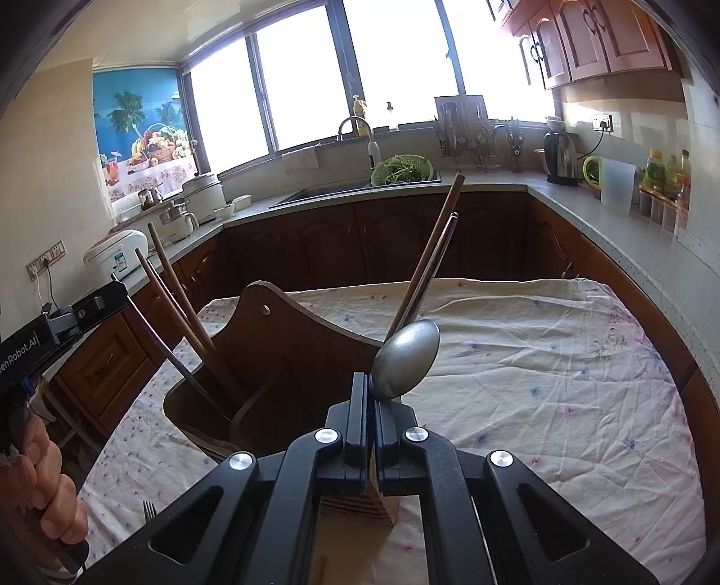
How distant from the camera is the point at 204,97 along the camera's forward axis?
145.1 cm

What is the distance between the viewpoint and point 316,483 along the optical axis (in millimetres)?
65

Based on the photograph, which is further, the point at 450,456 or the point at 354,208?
the point at 354,208

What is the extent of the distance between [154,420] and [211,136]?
2.270 m

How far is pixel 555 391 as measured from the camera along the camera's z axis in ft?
0.785

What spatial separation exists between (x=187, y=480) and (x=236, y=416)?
0.683 feet

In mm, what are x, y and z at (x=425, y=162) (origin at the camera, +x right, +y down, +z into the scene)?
(287, -698, 1173)

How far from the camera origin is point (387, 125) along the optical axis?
1398 mm

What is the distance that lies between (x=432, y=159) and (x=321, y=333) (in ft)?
4.892

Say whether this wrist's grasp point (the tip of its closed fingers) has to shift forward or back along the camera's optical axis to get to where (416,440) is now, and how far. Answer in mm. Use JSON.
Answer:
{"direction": "back", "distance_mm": 53}

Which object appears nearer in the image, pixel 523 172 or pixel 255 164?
pixel 523 172

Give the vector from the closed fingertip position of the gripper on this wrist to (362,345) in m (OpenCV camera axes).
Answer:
(-0.003, -0.017, 0.018)

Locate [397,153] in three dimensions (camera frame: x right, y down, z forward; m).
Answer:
(0.178, -0.873, 1.381)

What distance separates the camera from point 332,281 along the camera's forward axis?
52.31 inches

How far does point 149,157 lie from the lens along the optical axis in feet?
4.114

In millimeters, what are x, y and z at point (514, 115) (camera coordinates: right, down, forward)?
(908, -1178, 1204)

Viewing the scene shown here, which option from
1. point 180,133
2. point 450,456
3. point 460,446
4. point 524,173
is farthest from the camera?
point 180,133

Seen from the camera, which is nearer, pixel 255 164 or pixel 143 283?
pixel 143 283

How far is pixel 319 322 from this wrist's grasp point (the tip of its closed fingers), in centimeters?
4.3

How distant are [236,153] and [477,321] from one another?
216.8cm

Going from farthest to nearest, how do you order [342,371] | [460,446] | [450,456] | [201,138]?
[201,138]
[460,446]
[342,371]
[450,456]

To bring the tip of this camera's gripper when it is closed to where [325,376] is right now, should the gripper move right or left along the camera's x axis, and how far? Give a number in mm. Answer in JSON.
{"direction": "left", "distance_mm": 25}

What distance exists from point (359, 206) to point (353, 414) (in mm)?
1093

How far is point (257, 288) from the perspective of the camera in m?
0.148

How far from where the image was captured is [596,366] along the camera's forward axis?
24.3cm

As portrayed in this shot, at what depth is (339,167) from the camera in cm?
149.4

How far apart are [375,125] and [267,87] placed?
0.894m
